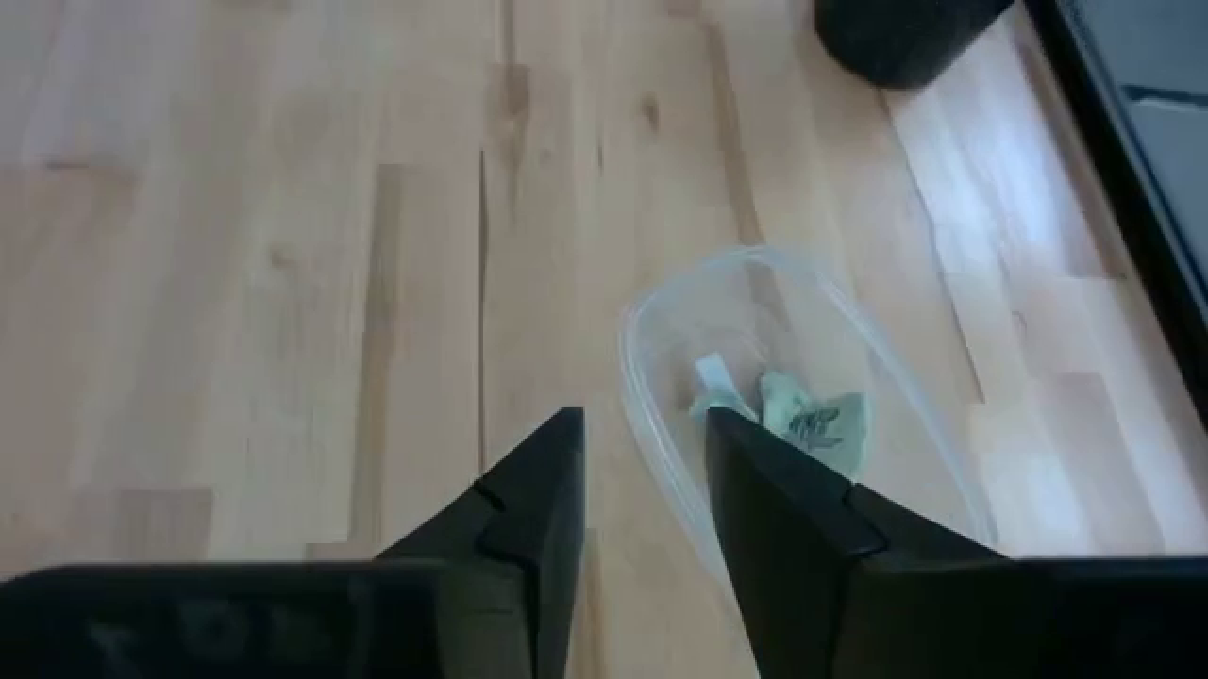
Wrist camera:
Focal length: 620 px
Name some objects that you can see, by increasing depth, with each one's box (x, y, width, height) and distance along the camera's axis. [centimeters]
- green wrapped candy: [761, 372, 107, 107], 23.8 cm
- clear plastic container: [621, 247, 376, 336], 27.7 cm
- black cup: [815, 0, 197, 89], 32.5 cm

